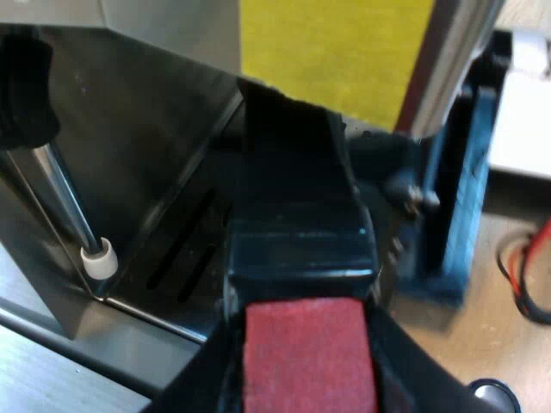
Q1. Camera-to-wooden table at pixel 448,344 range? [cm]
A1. About 29.9 centimetres.

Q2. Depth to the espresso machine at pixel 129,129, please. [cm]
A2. About 21.7 centimetres.

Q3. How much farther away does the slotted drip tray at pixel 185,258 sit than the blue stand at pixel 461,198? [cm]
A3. About 8.0 centimetres.

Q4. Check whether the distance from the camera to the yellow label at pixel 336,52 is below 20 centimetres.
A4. Yes.

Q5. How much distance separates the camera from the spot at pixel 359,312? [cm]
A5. About 8.5 centimetres.

